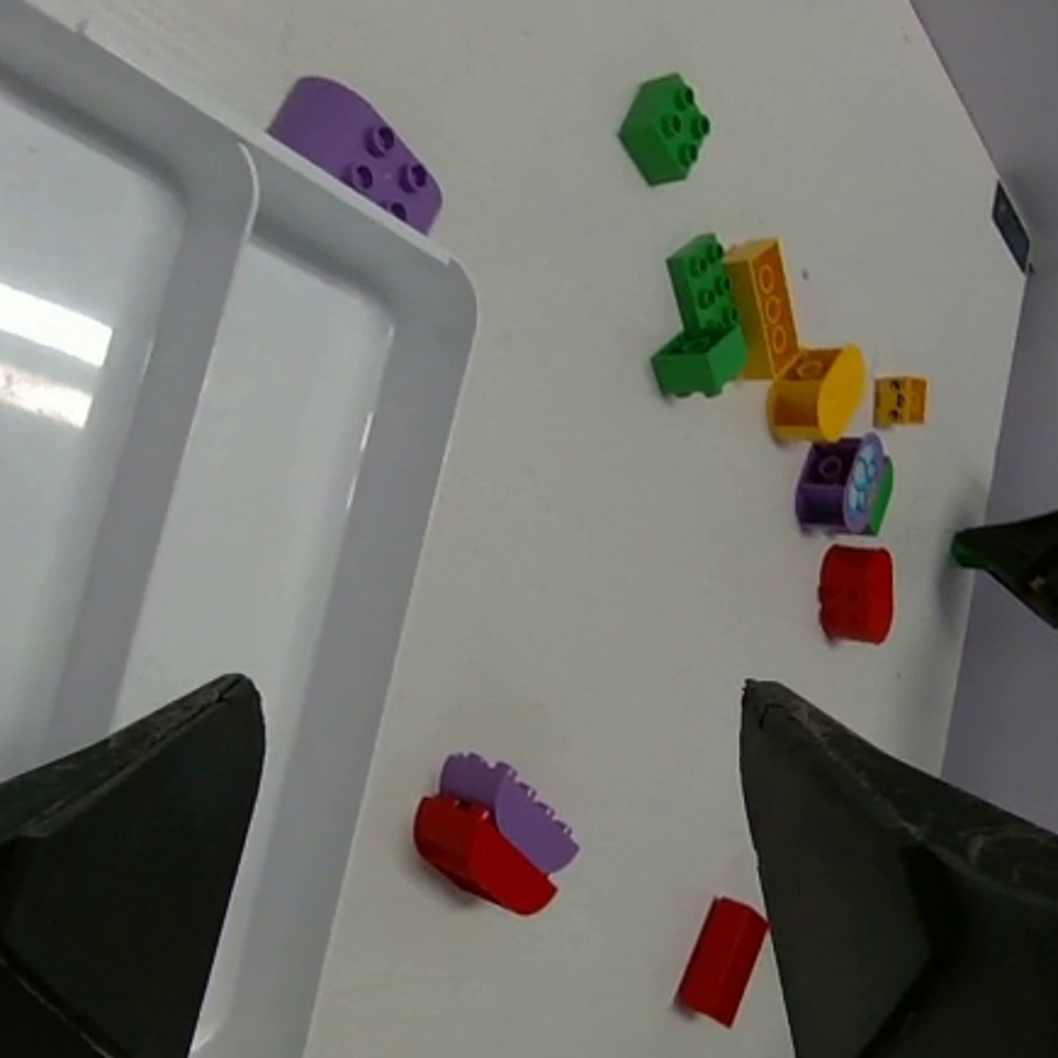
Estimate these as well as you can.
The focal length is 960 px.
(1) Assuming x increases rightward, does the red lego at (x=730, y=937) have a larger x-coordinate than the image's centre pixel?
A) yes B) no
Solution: A)
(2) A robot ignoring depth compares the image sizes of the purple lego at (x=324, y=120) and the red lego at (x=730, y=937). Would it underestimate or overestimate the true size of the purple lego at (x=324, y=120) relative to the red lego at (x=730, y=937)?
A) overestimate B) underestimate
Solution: A)
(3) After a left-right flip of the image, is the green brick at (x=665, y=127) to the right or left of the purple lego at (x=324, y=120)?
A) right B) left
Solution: B)
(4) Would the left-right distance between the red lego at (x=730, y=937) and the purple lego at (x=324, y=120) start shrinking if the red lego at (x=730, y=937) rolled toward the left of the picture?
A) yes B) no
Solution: A)
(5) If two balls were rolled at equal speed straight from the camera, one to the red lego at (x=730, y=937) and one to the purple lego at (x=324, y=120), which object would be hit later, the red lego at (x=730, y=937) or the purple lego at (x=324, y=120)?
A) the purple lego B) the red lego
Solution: B)
